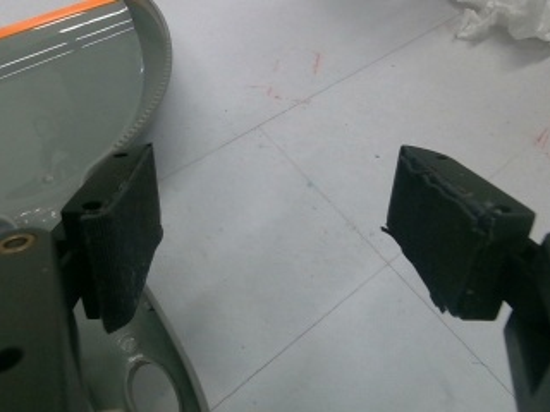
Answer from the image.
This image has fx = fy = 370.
- depth to the spot at pixel (246, 318): 147 millimetres
- depth to the spot at pixel (437, 172): 94 millimetres
- measured depth of the spot at pixel (286, 138): 193 millimetres
- the spot at pixel (409, 302) z-depth: 156 millimetres
- the spot at pixel (406, 175) depth: 104 millimetres
